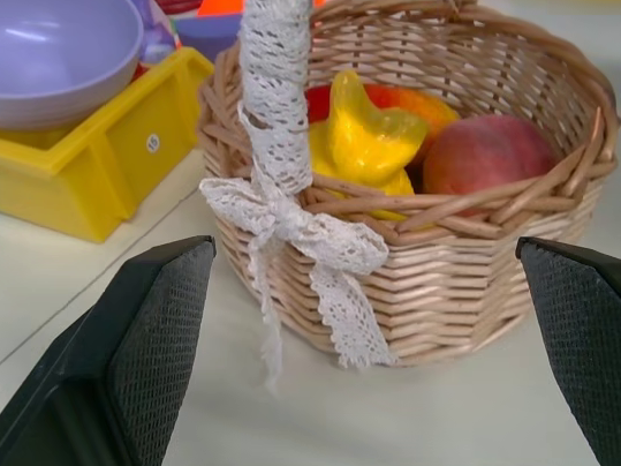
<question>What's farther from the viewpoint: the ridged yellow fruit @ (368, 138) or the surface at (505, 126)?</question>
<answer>surface at (505, 126)</answer>
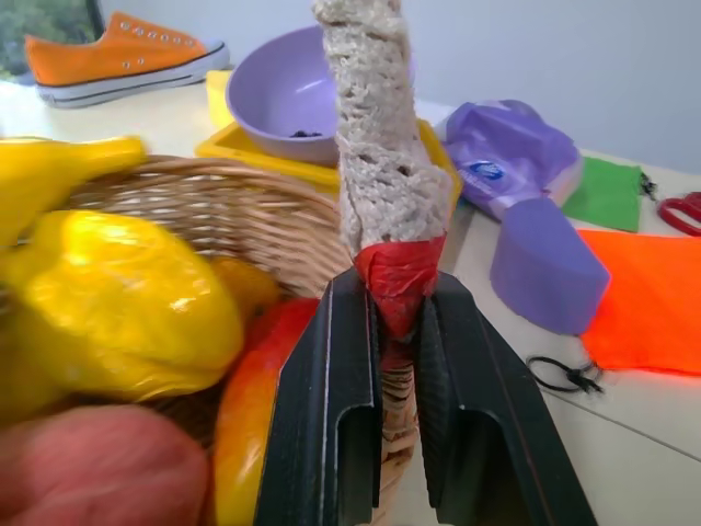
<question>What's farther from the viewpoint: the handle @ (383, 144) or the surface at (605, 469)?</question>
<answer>surface at (605, 469)</answer>
